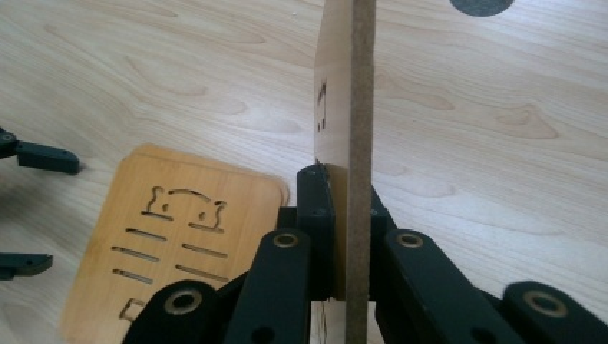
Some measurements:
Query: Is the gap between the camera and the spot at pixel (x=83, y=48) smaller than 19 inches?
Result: Yes
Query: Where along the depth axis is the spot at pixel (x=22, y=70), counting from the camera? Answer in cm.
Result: 31.5
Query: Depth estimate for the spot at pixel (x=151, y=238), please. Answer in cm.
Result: 22.6
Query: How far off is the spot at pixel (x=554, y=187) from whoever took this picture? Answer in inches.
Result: 7.7
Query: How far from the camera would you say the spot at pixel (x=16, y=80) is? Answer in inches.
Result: 12.3
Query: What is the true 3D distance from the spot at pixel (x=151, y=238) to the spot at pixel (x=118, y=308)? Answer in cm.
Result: 5.1
